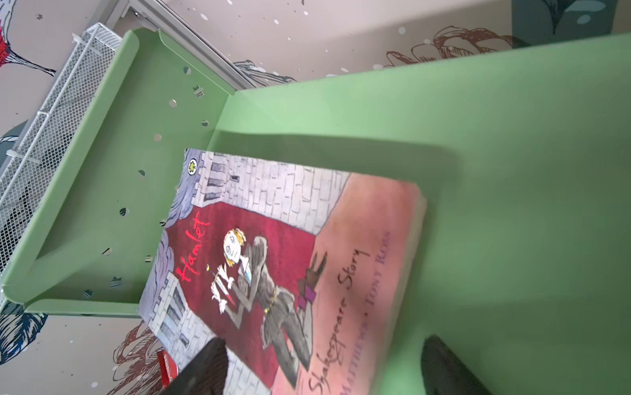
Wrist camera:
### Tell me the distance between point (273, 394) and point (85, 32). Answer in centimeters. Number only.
56.2

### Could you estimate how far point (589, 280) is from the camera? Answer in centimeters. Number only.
8.2

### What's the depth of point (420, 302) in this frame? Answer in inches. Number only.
4.4

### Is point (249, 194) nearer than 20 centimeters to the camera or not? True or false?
true

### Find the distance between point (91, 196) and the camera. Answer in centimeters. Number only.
19.8

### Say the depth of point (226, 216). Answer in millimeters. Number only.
185

